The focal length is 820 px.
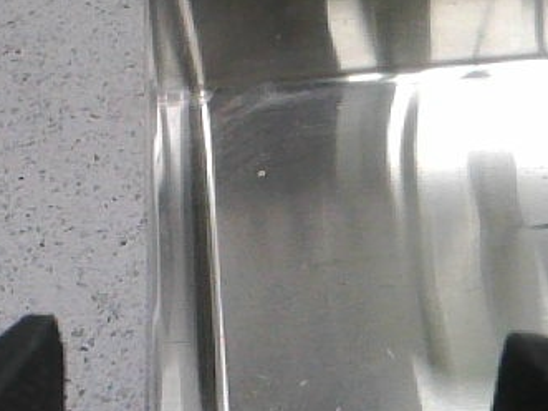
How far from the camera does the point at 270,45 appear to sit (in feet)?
1.724

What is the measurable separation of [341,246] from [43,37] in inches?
9.49

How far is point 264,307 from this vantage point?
486mm

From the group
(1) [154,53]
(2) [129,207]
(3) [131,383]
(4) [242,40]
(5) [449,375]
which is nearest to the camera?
(3) [131,383]

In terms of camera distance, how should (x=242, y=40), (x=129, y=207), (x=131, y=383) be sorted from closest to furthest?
(x=131, y=383), (x=129, y=207), (x=242, y=40)

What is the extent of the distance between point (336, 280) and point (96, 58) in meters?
0.226

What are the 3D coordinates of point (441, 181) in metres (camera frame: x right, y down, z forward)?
(0.108, -0.016, 0.533)

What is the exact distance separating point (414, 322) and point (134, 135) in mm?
241

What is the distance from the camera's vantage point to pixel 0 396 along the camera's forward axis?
0.091 meters

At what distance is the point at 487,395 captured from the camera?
47.4 cm

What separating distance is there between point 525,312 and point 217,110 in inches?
9.04

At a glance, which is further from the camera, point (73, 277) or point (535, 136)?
point (535, 136)

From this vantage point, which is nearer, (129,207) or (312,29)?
(129,207)

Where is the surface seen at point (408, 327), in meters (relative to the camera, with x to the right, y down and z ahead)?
(0.078, 0.070, 0.486)

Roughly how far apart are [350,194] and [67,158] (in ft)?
0.827

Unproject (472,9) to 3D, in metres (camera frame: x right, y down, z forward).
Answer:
(0.127, -0.126, 0.524)

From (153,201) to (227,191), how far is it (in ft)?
0.719

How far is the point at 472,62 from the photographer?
0.569 m

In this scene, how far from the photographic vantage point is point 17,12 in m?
0.340

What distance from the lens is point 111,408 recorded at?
0.266 meters

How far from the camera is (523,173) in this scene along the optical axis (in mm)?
539

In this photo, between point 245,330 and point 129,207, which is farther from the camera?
point 245,330

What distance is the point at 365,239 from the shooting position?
511mm
